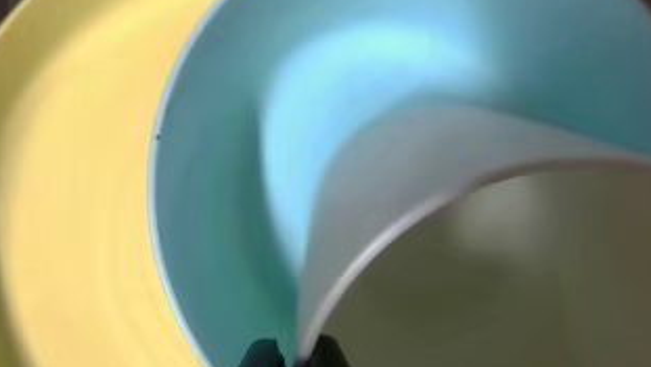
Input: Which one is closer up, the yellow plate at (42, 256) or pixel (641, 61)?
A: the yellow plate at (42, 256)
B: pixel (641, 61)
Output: B
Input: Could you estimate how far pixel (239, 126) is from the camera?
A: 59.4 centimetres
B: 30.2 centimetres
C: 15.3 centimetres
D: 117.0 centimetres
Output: C
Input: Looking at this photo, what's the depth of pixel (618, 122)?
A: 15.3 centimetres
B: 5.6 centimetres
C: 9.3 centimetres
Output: A
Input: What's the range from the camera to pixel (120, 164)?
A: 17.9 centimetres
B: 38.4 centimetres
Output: A
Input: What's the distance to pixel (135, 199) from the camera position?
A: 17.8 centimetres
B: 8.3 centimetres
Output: A
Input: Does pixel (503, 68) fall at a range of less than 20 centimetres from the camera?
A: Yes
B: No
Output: A
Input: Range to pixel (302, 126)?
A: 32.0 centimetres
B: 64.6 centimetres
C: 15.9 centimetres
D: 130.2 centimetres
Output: C
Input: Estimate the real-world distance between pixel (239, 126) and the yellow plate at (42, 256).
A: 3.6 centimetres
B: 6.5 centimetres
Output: B
